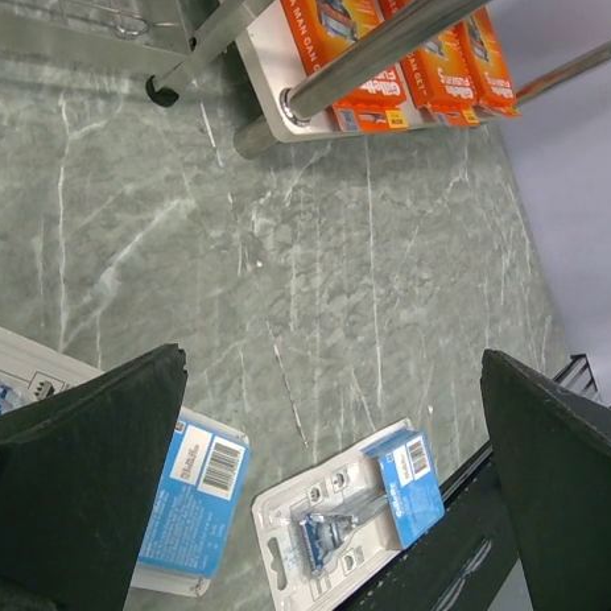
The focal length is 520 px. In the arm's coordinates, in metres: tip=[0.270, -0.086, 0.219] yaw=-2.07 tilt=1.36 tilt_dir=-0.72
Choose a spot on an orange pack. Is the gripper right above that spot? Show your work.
Orange pack: pixel (331, 11)
Where the gripper would land: (73, 425)
Error right in the image ≈ 0.097 m
Error up in the image ≈ 0.328 m
Image right, in the arm's axes = (cos(yaw), sin(yaw)) = (cos(-2.07), sin(-2.07)) = (-0.479, -0.878)
Image up, in the arm's axes = (-sin(yaw), cos(yaw)) = (0.878, -0.479)
Move = error right × image right + error up × image up = 0.097 × (-0.479, -0.878) + 0.328 × (0.878, -0.479) = (0.242, -0.242) m
New position = tip + move = (0.270, -0.086) + (0.242, -0.242) = (0.512, -0.328) m
Distance to move = √(0.242² + (-0.242)²) = 0.342 m
Lined up (within 0.02 m)? 0.342 ≥ 0.02, so no
